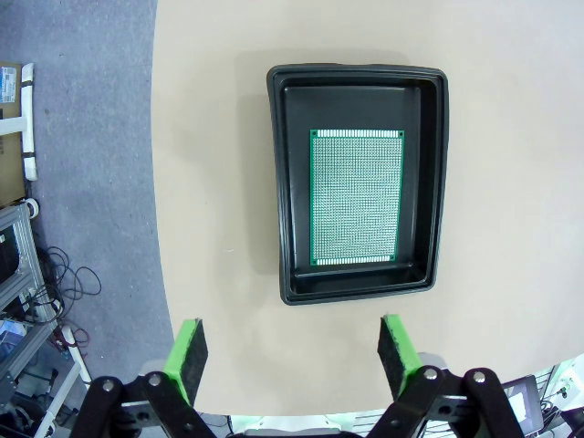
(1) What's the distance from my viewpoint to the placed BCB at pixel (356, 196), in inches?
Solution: 10.8
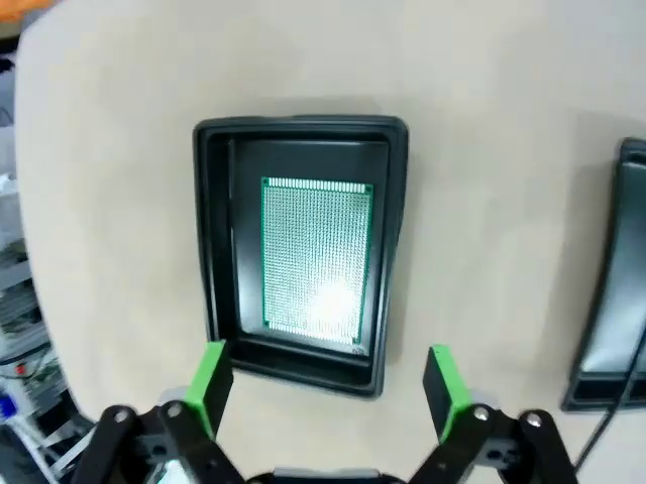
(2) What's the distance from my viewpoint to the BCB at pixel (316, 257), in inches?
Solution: 10.1
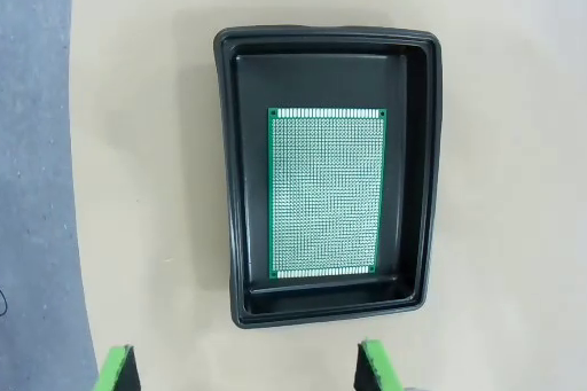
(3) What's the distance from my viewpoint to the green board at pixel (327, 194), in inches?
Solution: 10.8
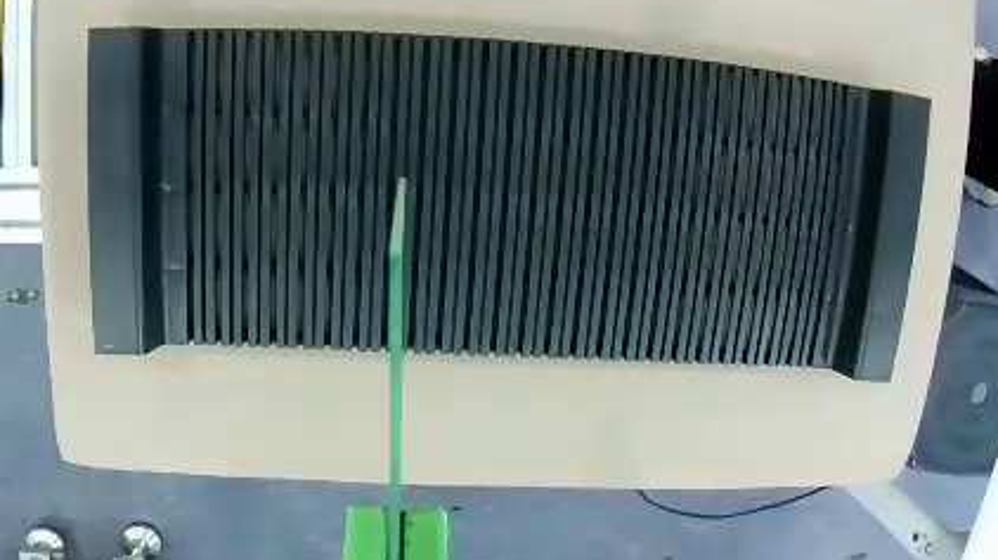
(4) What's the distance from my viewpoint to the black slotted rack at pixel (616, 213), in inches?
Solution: 18.2
